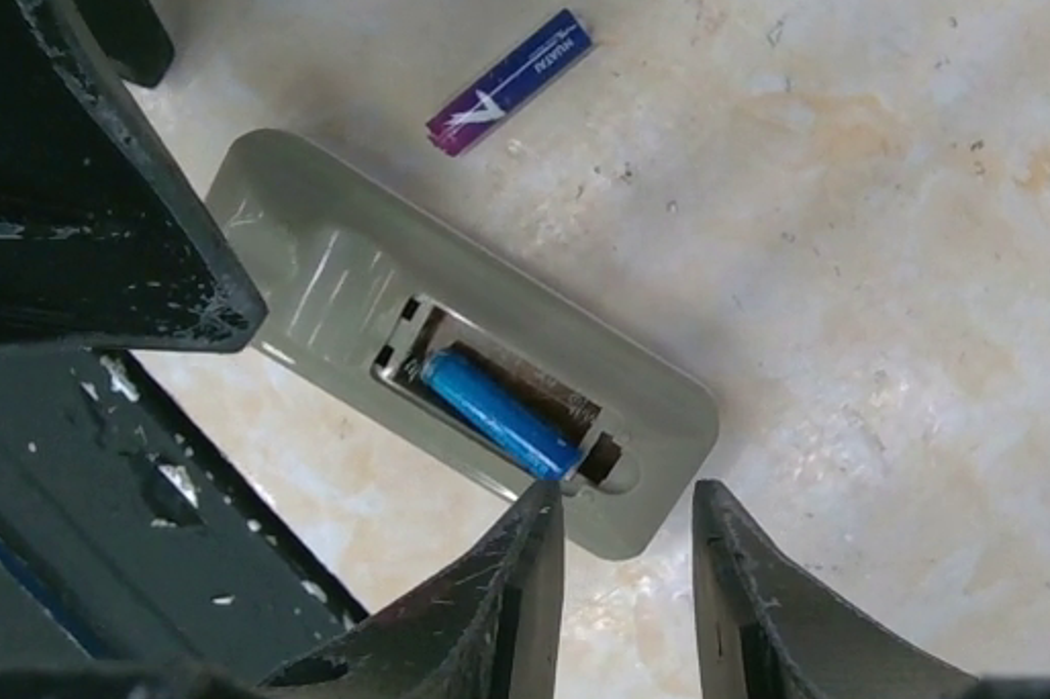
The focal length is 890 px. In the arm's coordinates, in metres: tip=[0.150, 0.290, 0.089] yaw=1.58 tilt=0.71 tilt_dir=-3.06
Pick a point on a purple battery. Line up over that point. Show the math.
Purple battery: pixel (558, 43)
Going straight down, the gripper lands at: (648, 415)
Offset right in the picture: about -0.021 m
Offset up in the picture: about 0.085 m
Picture right, in the arm's axes = (cos(yaw), sin(yaw)) = (cos(1.58), sin(1.58)) = (-0.009, 1.000)
Picture up, in the arm's axes = (-sin(yaw), cos(yaw)) = (-1.000, -0.009)
Move = offset right * picture right + offset up * picture up = -0.021 * (-0.009, 1.000) + 0.085 * (-1.000, -0.009) = (-0.085, -0.022) m
New position = tip + move = (0.150, 0.290) + (-0.085, -0.022) = (0.065, 0.268) m
Distance to move = sqrt((-0.085)^2 + (-0.022)^2) = 0.088 m
Lined up to begin with (within 0.02 m)? 0.088 >= 0.02, so no
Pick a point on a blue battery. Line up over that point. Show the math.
Blue battery: pixel (456, 381)
Going straight down, the gripper lands at: (648, 415)
Offset right in the picture: about -0.045 m
Offset up in the picture: about 0.008 m
Picture right, in the arm's axes = (cos(yaw), sin(yaw)) = (cos(1.58), sin(1.58)) = (-0.009, 1.000)
Picture up, in the arm's axes = (-sin(yaw), cos(yaw)) = (-1.000, -0.009)
Move = offset right * picture right + offset up * picture up = -0.045 * (-0.009, 1.000) + 0.008 * (-1.000, -0.009) = (-0.008, -0.045) m
New position = tip + move = (0.150, 0.290) + (-0.008, -0.045) = (0.142, 0.245) m
Distance to move = sqrt((-0.008)^2 + (-0.045)^2) = 0.046 m
Lined up to begin with (within 0.02 m)? 0.046 >= 0.02, so no
